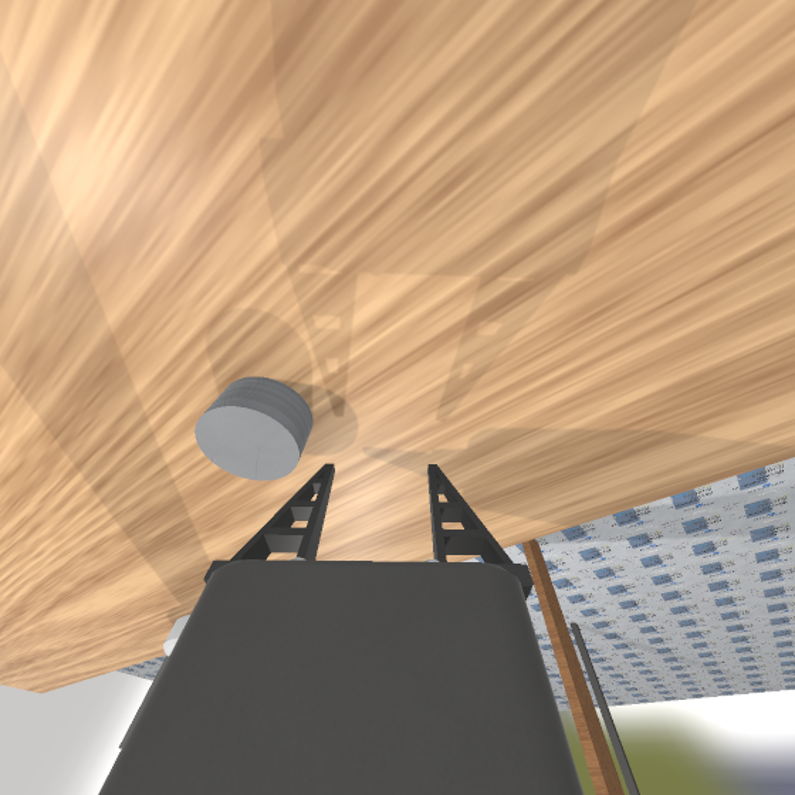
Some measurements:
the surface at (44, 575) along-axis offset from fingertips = 1 inch
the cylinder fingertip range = 2 inches
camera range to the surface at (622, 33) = 3 inches
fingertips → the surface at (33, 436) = 7 inches
